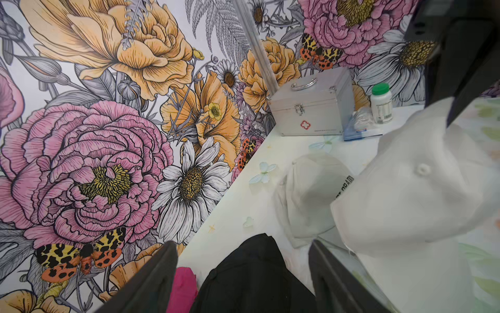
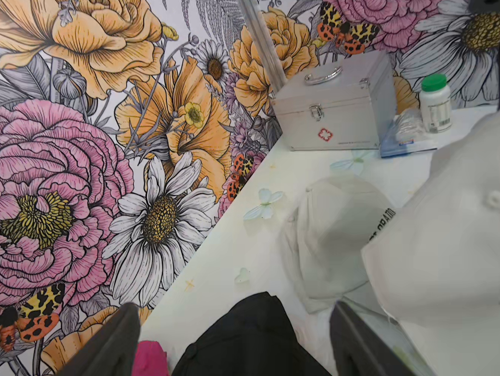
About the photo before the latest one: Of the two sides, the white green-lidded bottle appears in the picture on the right.
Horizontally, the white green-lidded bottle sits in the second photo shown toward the right.
